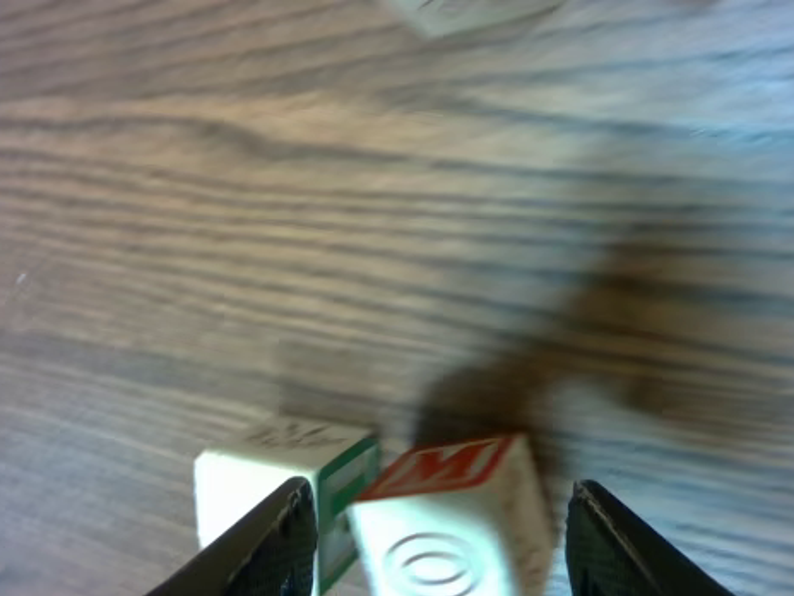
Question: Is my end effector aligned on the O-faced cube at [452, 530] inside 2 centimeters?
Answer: Yes

